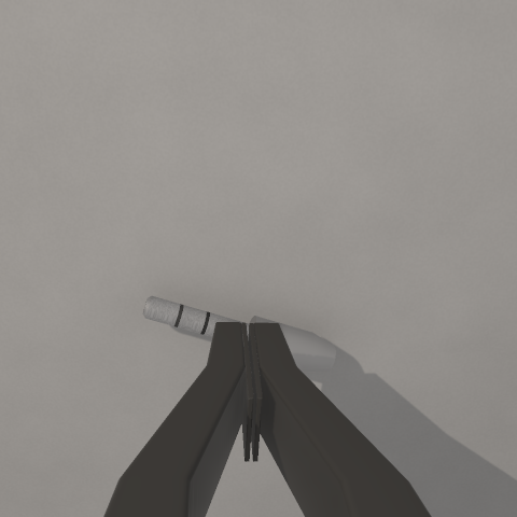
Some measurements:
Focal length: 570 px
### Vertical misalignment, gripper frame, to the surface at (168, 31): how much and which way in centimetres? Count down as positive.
-7.0

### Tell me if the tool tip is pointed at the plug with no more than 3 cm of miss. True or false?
True

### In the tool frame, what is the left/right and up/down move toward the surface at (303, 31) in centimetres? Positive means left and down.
[-1.4, -7.0]

